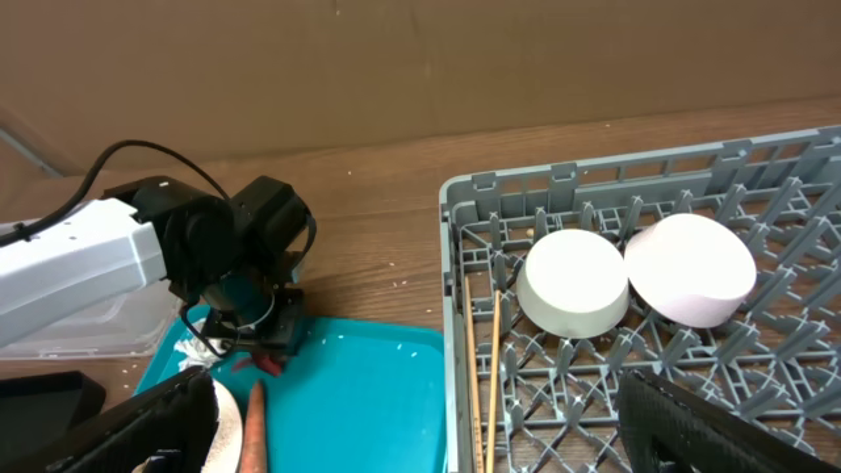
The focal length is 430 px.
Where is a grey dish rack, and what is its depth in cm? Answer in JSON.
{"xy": [757, 363], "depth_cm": 42.4}
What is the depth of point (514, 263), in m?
0.54
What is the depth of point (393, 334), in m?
0.53
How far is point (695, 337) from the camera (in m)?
0.43
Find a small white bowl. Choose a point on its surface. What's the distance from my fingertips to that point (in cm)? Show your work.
Where the fingertips would meet: at (415, 391), depth: about 9.5 cm
Small white bowl: at (573, 276), depth: about 42.8 cm
Ahead = object depth - fingertip depth = 42.8 - 9.5 = 33.3 cm
Right of the fingertips: about 15.8 cm
Down from the fingertips: about 0.7 cm
Distance = sqrt(ahead^2 + right^2 + down^2) = sqrt(33.3^2 + 15.8^2 + 0.7^2) = 36.9 cm
